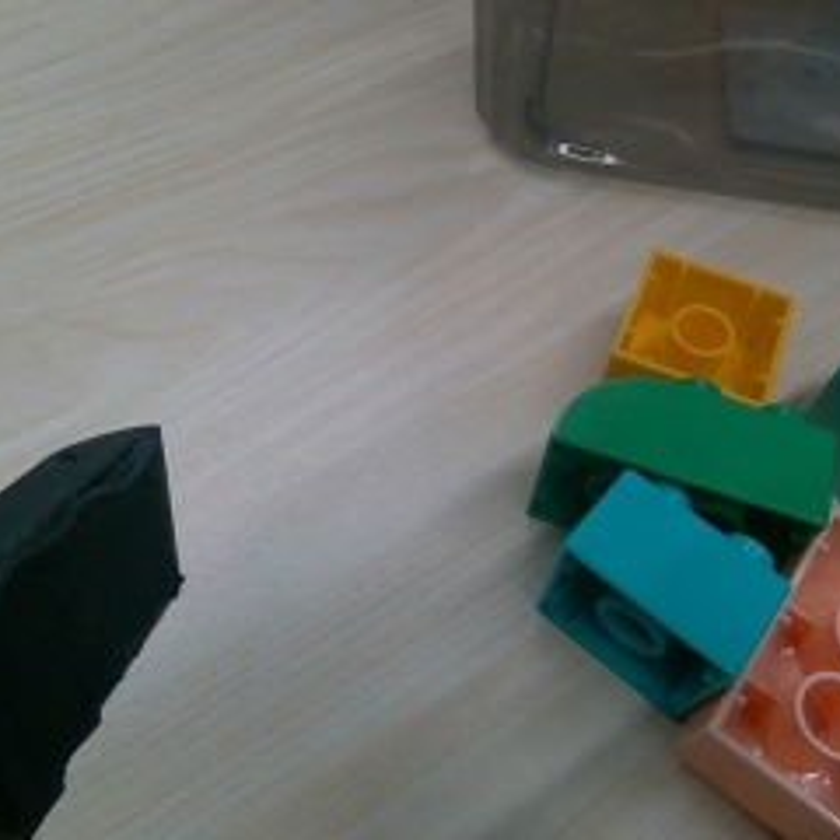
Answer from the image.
From where the picture was taken, the teal block at (670, 589) is about 4.6 inches away.
Width-wise, the teal block at (670, 589) comes in at 1.3 inches.
